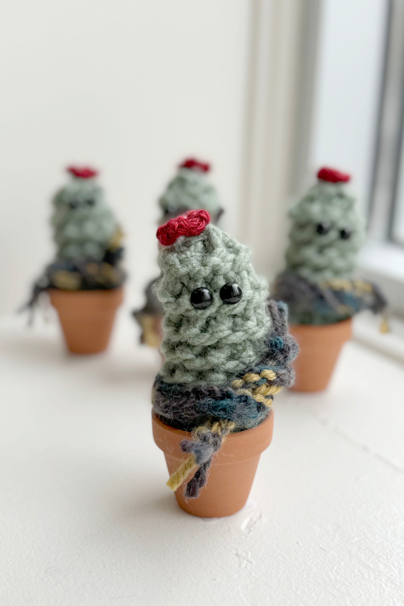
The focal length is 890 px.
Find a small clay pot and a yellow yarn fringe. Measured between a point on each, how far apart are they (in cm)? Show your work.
Small clay pot: at (221, 468), depth ≈ 29.4 cm
Yellow yarn fringe: at (191, 458), depth ≈ 27.9 cm
Difference in the image plane ≈ 1.2 cm
Depth difference = 29.4 - 27.9 = 1.5 cm
Straight-line distance = √(difference in the image plane² + depth difference²) = √(1.2² + 1.5²) = 1.9 cm
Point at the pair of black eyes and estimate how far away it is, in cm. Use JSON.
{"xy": [224, 293], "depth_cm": 28.3}
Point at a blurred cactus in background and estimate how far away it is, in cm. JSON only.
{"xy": [174, 206], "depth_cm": 39.7}
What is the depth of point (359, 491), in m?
0.322
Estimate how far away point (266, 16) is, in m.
0.508
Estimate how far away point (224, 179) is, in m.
0.547
